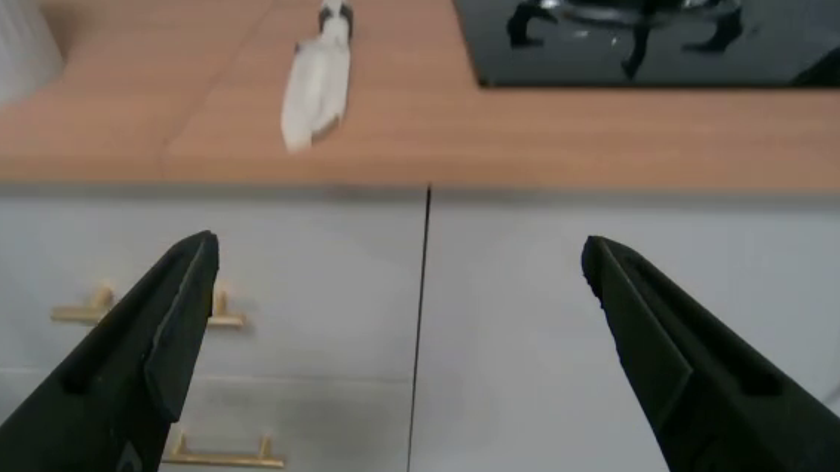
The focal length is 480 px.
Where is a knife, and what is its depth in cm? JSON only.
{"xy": [316, 83], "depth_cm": 29.9}
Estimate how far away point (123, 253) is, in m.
0.344
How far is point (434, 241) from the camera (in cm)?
31.9
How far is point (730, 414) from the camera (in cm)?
7.7
